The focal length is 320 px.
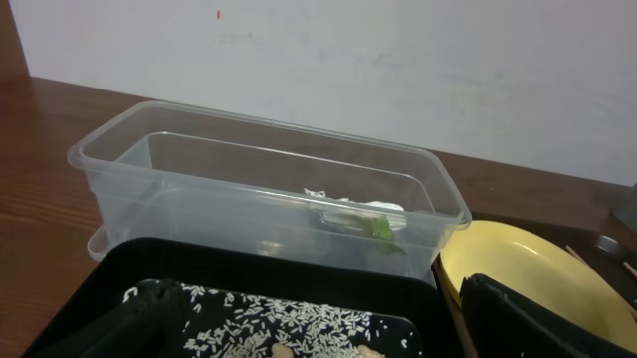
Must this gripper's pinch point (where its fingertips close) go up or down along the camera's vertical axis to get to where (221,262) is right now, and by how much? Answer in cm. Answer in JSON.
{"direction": "down", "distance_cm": 3.3}

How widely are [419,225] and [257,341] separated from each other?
0.151 meters

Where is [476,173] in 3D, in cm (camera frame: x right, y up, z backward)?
(27.3, 1.1, -56.7)

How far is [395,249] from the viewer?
0.267 metres

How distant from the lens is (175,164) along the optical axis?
0.362 m

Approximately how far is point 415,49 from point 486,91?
149 millimetres

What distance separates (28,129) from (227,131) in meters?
0.311

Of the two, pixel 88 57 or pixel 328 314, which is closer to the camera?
pixel 328 314

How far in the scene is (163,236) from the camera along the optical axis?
269 mm

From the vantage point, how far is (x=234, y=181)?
37.5cm

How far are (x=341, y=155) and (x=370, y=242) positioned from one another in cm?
12.4

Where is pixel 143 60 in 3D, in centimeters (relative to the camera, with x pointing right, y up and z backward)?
(-30.6, 20.7, -55.4)

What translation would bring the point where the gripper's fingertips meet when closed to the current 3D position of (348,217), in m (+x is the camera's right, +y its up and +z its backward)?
(0.022, 0.005, -0.153)

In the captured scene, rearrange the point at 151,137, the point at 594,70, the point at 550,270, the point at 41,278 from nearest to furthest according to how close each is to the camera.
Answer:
1. the point at 41,278
2. the point at 151,137
3. the point at 550,270
4. the point at 594,70

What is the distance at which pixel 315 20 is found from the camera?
511 mm

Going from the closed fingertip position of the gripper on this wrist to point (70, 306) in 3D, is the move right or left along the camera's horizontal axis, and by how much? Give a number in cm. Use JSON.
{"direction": "left", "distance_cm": 15.5}

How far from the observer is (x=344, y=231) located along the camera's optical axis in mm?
256

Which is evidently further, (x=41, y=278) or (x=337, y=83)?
(x=337, y=83)

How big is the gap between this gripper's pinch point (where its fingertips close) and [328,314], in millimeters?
194

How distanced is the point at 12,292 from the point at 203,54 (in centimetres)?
42.6

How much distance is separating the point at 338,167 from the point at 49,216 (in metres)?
0.295

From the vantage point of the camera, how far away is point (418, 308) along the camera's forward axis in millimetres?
271

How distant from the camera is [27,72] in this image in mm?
573

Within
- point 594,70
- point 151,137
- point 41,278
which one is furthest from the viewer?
point 594,70

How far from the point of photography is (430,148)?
24.30 inches

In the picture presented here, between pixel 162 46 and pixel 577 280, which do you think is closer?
pixel 577 280

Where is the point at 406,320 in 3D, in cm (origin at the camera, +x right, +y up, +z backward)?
(7.4, -12.2, -27.9)
